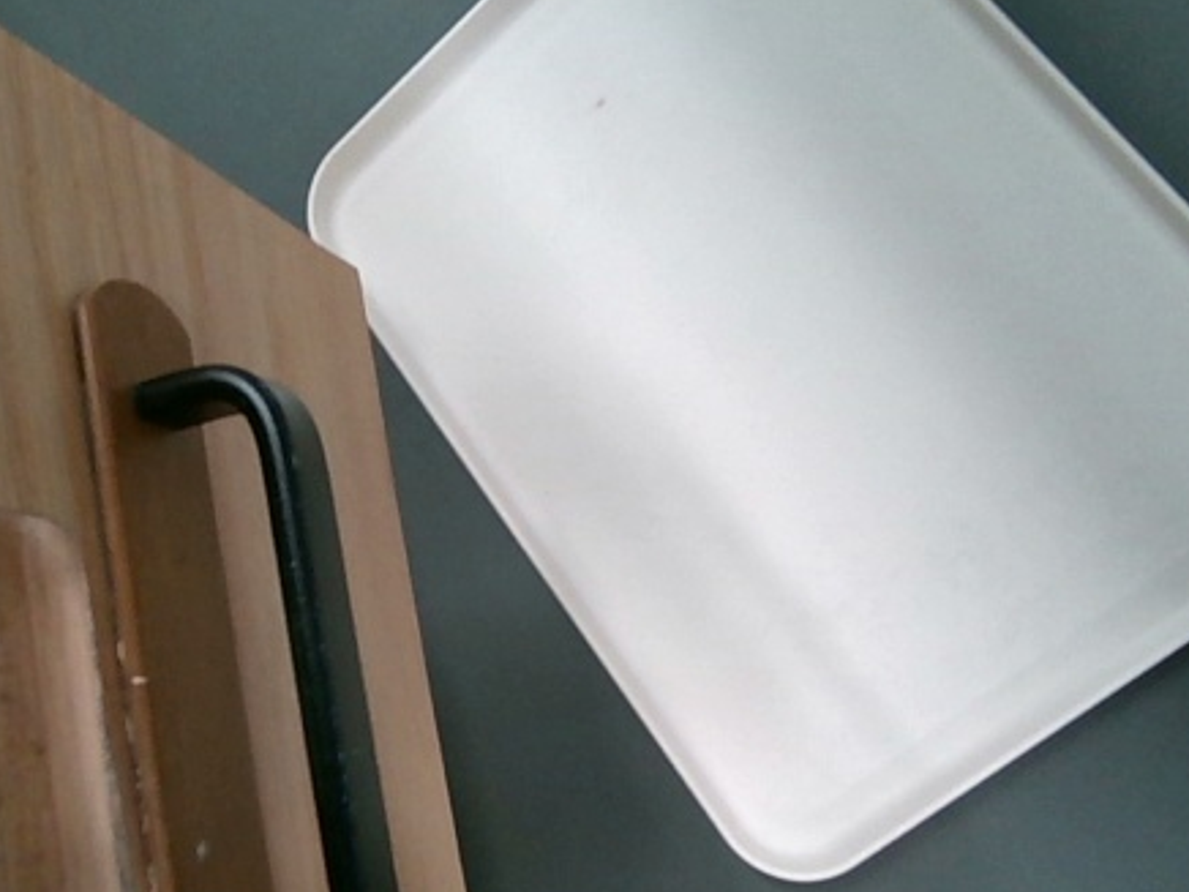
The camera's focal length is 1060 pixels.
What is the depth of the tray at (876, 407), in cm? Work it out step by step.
Physical size ≈ 27.3 cm
Edge pixels: (517, 532), (1107, 124)
Apparent size = √((1107 − 517)² + (532 − 124)²) = 717 px
Depth = focal length × physical size / apparent size = 1060 × 27.3 / 717 = 40.4 cm
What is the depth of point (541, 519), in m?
0.45
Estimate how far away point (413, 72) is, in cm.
46.3
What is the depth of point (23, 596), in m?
0.17
